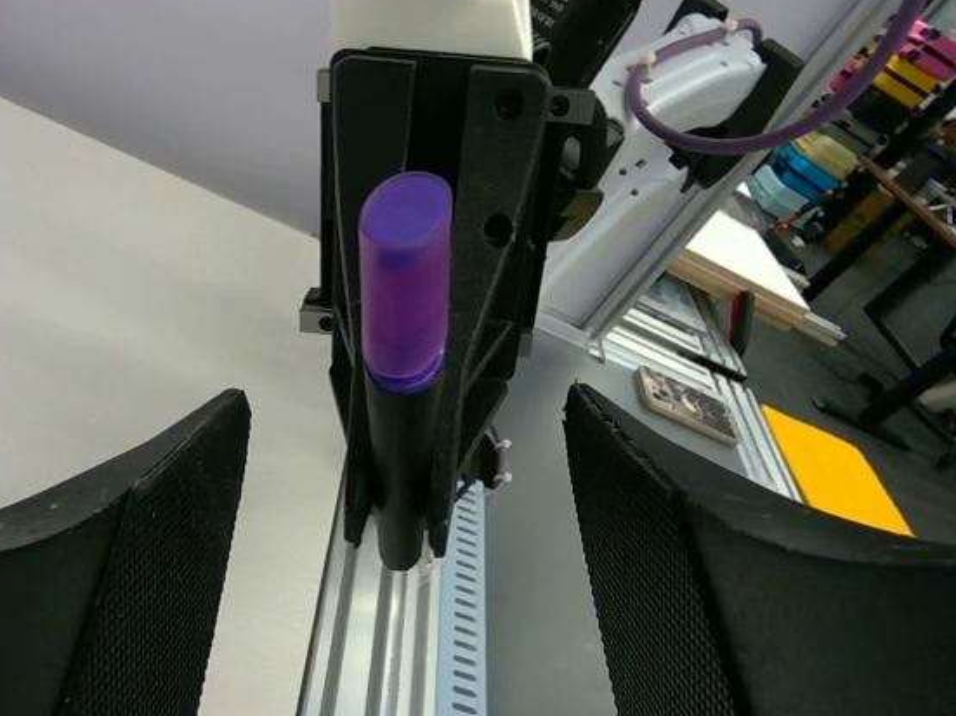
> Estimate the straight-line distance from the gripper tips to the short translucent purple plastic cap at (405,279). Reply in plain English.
The fingertips are 4.5 cm from the short translucent purple plastic cap at (405,279).
